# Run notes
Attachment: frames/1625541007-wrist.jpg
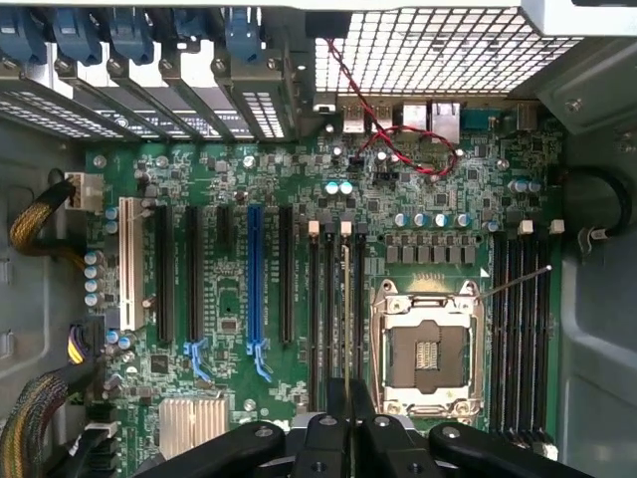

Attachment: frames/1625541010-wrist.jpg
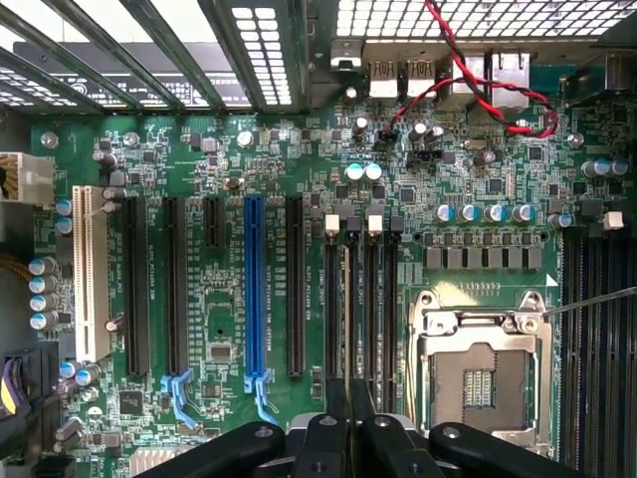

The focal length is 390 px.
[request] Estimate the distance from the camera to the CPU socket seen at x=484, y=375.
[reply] 205 millimetres
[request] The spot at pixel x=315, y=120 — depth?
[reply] 202 millimetres
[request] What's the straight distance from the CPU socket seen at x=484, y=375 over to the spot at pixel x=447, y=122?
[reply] 134 millimetres
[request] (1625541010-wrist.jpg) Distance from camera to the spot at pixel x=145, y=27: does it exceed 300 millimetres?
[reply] no
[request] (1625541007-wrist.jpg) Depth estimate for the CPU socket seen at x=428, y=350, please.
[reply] 267 millimetres
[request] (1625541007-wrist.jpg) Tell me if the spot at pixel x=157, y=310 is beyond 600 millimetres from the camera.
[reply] no
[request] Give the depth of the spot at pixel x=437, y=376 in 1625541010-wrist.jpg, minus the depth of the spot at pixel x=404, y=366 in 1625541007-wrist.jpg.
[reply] -62 millimetres
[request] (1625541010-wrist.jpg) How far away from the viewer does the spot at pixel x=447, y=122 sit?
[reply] 203 millimetres
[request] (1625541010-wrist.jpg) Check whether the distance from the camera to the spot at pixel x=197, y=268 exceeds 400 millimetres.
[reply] no
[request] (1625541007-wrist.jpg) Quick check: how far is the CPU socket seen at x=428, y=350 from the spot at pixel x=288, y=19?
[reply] 216 millimetres
